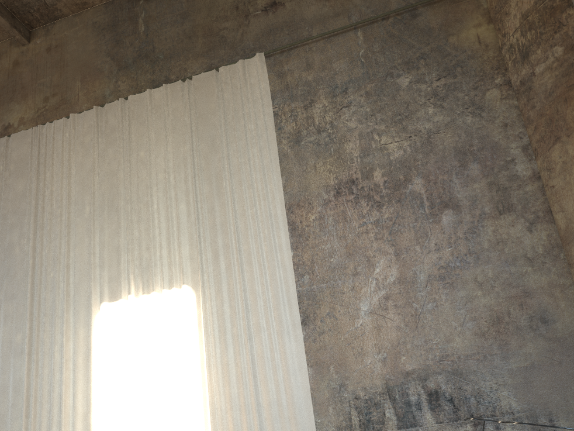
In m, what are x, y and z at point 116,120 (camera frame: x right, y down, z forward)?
(-3.39, -1.86, 10.61)

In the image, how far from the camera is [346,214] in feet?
28.0

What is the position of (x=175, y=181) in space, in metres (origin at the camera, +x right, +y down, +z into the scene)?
(-2.03, -0.60, 9.56)

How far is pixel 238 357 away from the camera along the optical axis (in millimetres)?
7882

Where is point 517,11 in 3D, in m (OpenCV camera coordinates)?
(3.62, -3.16, 8.56)

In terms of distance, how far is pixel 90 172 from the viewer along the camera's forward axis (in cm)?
1030

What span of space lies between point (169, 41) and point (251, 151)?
140 inches

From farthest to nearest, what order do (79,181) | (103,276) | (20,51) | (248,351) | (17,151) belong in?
(20,51) → (17,151) → (79,181) → (103,276) → (248,351)

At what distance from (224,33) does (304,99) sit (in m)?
2.48

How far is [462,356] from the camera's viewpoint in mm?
7125

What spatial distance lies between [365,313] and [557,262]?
9.27 feet

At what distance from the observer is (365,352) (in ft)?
24.7

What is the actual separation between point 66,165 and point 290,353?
6.15 meters

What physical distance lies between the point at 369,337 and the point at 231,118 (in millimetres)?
4789

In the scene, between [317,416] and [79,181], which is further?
[79,181]

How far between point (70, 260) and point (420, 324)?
6.48m

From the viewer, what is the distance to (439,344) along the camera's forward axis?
7.28 meters

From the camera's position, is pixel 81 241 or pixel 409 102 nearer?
pixel 409 102

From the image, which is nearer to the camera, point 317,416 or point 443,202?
point 317,416

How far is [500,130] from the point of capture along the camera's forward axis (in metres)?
8.34

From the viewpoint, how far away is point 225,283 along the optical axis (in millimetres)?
8506

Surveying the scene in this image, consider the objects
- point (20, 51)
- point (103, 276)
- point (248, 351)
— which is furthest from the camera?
point (20, 51)

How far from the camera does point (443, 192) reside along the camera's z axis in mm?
8198
